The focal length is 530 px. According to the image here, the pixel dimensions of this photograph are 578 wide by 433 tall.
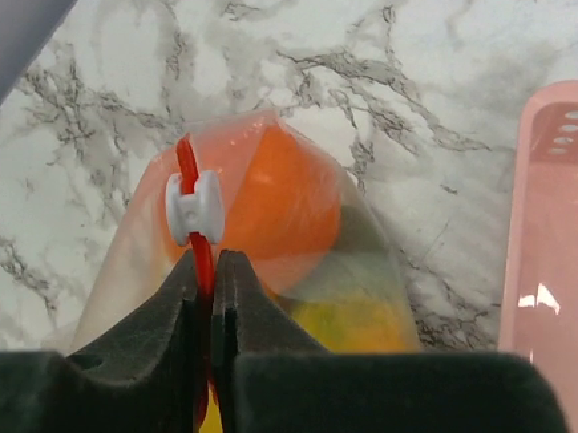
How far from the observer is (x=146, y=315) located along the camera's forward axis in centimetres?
9.4

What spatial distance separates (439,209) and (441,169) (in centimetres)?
2.5

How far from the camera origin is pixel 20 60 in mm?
474

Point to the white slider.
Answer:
(194, 206)

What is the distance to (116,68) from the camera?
0.418 meters

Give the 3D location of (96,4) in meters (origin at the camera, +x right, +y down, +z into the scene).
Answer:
(-0.169, -0.186, 0.437)

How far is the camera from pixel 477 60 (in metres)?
0.336

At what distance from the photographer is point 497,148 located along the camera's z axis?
324 millimetres

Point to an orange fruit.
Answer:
(275, 199)

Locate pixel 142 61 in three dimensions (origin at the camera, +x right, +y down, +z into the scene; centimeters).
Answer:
(-11.9, -12.6, 41.2)

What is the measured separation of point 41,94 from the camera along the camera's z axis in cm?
43.8

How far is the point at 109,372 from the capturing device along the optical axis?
67mm

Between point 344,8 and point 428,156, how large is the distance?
0.405ft

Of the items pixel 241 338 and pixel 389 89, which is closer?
pixel 241 338

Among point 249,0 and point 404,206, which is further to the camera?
point 249,0

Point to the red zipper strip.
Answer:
(189, 160)

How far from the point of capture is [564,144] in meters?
0.282

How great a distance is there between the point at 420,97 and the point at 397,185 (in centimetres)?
5.9

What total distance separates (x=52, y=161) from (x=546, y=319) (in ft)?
1.226

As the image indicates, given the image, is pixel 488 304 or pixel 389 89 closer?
pixel 488 304
